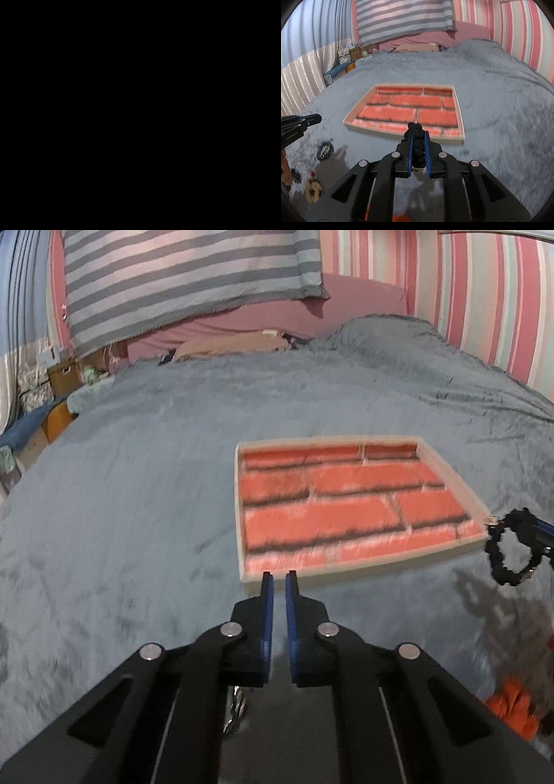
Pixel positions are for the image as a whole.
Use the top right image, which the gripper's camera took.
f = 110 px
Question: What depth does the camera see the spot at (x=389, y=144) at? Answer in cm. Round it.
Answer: about 24 cm

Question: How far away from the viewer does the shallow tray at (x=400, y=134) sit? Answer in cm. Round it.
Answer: about 23 cm

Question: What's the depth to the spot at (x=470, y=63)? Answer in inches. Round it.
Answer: about 30 in

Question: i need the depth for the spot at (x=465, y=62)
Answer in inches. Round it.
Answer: about 32 in

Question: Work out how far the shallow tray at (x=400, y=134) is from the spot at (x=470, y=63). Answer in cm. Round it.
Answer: about 85 cm

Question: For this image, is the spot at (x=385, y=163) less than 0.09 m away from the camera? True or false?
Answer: true

